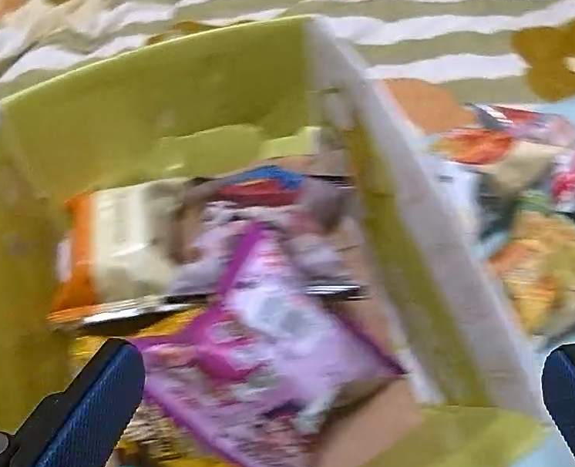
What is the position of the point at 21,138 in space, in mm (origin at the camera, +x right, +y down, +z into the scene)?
(-197, -66, 303)

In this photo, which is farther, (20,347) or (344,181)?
(344,181)

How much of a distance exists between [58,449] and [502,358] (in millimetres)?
189

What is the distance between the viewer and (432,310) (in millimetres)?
258

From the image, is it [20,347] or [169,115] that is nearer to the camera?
[20,347]

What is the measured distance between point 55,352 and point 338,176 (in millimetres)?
242

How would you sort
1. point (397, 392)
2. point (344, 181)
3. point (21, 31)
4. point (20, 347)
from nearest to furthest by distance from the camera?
point (20, 347), point (397, 392), point (344, 181), point (21, 31)

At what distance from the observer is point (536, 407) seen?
17.2 centimetres

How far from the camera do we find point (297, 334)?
0.214 m

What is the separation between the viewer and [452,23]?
0.824 metres

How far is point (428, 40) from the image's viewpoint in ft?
2.618

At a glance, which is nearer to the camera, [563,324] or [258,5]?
[563,324]

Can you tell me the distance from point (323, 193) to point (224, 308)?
149 mm

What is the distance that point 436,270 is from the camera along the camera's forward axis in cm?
24.7

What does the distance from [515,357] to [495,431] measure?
0.117 ft

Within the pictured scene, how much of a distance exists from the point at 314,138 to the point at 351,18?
54.3 cm

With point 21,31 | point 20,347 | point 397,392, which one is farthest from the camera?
point 21,31

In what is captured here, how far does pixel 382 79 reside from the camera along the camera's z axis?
2.436 feet

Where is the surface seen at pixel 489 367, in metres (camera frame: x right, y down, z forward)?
(0.097, 0.067, 0.210)

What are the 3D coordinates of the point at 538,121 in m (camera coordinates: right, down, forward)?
(0.196, -0.088, 0.327)

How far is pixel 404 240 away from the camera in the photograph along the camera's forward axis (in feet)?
0.907

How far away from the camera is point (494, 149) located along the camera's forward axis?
11.82 inches

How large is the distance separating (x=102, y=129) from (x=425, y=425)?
30.4 centimetres
